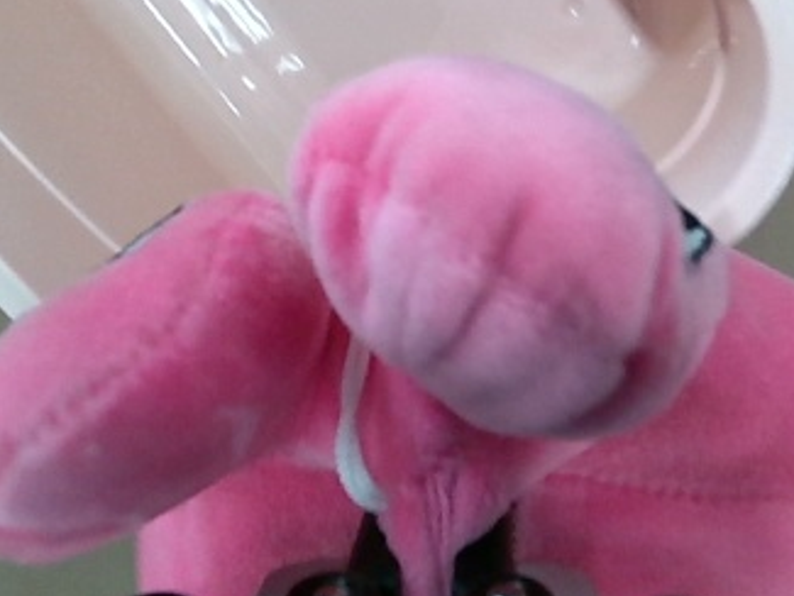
How far should the jaws open to grab the snout? Measure in millimetres.
Answer:
62
Estimate depth: the snout. Measure in millimetres.
Answer:
119
